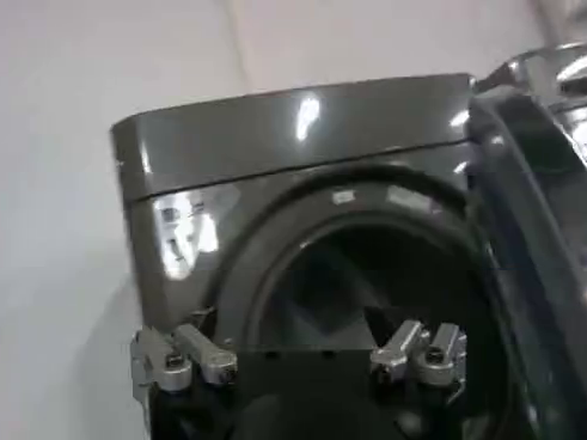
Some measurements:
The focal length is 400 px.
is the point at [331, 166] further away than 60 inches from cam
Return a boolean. false
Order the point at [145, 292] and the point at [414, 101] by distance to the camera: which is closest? point at [145, 292]
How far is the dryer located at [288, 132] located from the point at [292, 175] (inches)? 2.8
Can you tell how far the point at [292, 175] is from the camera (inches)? 22.7
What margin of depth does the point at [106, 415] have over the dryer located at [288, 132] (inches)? 16.1
